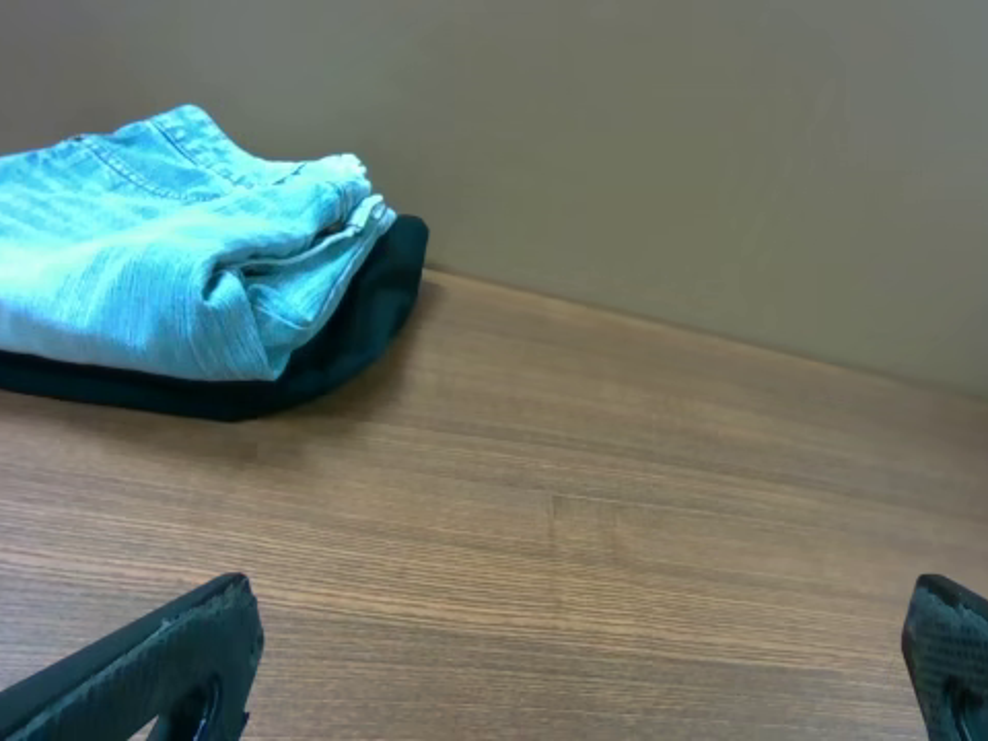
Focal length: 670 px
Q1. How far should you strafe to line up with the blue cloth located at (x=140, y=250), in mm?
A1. 201mm to the left

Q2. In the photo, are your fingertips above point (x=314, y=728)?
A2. yes

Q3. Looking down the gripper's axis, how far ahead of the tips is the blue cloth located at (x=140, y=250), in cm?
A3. 22.2cm

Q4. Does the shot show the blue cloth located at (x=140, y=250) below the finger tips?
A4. no

